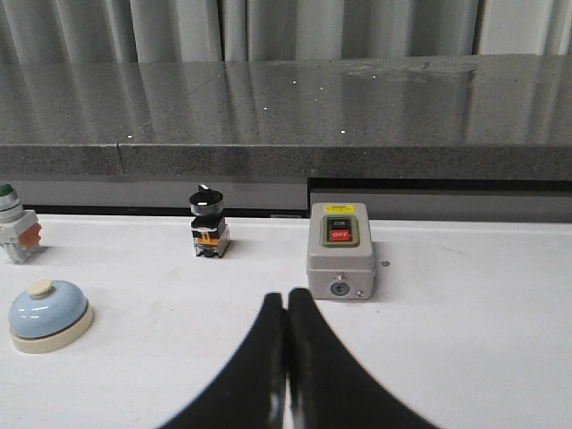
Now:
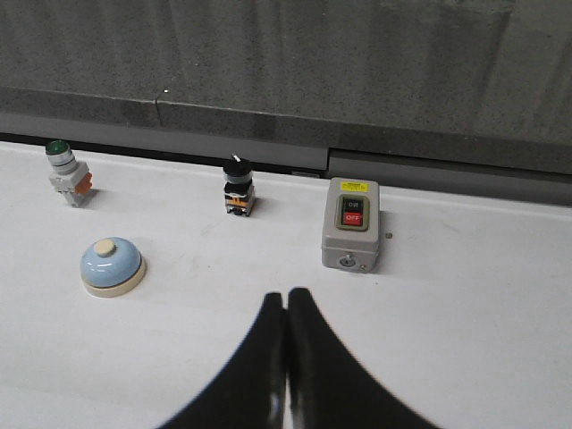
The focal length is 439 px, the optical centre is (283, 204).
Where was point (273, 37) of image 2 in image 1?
[244, 98]
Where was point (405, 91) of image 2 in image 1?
[382, 122]
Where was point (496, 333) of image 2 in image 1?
[537, 354]
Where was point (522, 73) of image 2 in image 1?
[498, 104]
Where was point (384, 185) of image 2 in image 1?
[375, 219]
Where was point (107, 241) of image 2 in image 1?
[44, 281]
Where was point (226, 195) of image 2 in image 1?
[194, 231]
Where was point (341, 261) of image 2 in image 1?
[332, 288]
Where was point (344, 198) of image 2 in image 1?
[329, 219]
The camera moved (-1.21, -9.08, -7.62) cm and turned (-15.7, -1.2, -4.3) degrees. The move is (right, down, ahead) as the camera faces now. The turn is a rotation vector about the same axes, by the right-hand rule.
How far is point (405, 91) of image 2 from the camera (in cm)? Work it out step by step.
Same point in image 1: (382, 122)
Lens distortion: small
Corrected for the turn = (382, 122) rotated by (15.7, 1.2, 4.3) degrees = (413, -4)
Shift in y = -4 - 91 = -95 px
Pixels from centre = -4 - 204 = -208 px
Depth = (focal length * move down - pixels from centre * move ahead) / shift = (439 * (-9.08) - (-208) * (-7.62)) / (-95) = (-3986.12 - 1584.96) / (-95) = -5571.08 / (-95) = 58.6 cm
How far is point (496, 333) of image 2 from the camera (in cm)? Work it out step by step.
Same point in image 1: (537, 354)
Lens distortion: small
Corrected for the turn = (537, 354) rotated by (15.7, 1.2, 4.3) degrees = (527, 247)
Shift in y = 247 - 333 = -86 px
Pixels from centre = 247 - 204 = 43 px
Depth = (focal length * move down - pixels from centre * move ahead) / shift = (439 * (-9.08) - 43 * (-7.62)) / (-86) = (-3986.12 - (-327.66)) / (-86) = -3658.46 / (-86) = 42.5 cm
